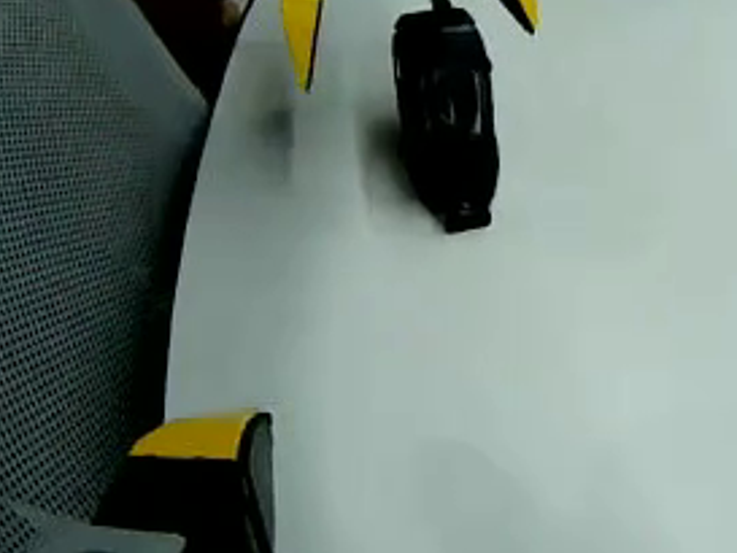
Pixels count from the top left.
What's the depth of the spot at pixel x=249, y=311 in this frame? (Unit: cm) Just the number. 27.4
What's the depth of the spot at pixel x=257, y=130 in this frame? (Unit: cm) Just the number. 36.7
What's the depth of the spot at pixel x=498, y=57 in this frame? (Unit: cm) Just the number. 38.9
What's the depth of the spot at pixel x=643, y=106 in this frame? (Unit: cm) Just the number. 33.2
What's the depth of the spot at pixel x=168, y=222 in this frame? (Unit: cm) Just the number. 34.2
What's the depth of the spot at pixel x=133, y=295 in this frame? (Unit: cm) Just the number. 29.7
